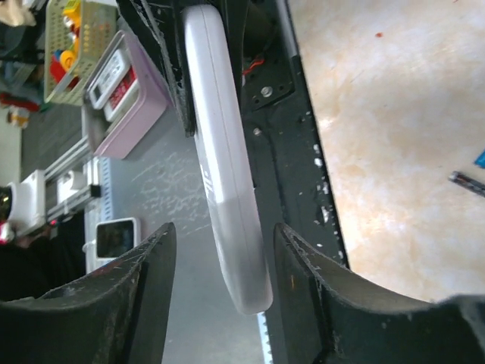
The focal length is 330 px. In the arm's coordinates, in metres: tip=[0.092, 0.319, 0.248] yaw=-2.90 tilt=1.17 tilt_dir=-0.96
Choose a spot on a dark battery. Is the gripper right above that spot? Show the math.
Dark battery: at (478, 187)
Where the gripper would land: (225, 229)
Error right in the image ≈ 0.081 m
Error up in the image ≈ 0.039 m
Image right, in the arm's axes = (cos(yaw), sin(yaw)) = (cos(-2.90), sin(-2.90)) = (-0.971, -0.239)
Image up, in the arm's axes = (-sin(yaw), cos(yaw)) = (0.239, -0.971)
Move = error right × image right + error up × image up = 0.081 × (-0.971, -0.239) + 0.039 × (0.239, -0.971) = (-0.069, -0.057) m
Target = tip + move = (0.092, 0.319) + (-0.069, -0.057) = (0.023, 0.262) m
Distance to move = √((-0.069)² + (-0.057)²) = 0.089 m
Lined up (within 0.02 m)? 0.089 ≥ 0.02, so no
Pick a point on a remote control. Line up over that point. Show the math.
Remote control: at (216, 129)
Where the gripper would land: (225, 229)
Error right in the image ≈ 0.014 m, after correcting for the viewing angle (in raw pixels, the point is left of the landing spot)
Error up in the image ≈ 0.038 m
Image right, in the arm's axes = (cos(yaw), sin(yaw)) = (cos(-2.90), sin(-2.90)) = (-0.971, -0.239)
Image up, in the arm's axes = (-sin(yaw), cos(yaw)) = (0.239, -0.971)
Move = error right × image right + error up × image up = 0.014 × (-0.971, -0.239) + 0.038 × (0.239, -0.971) = (-0.005, -0.040) m
Target = tip + move = (0.092, 0.319) + (-0.005, -0.040) = (0.087, 0.279) m
Distance to move = √((-0.005)² + (-0.040)²) = 0.040 m
Lined up to begin with (within 0.02 m)? 0.040 ≥ 0.02, so no
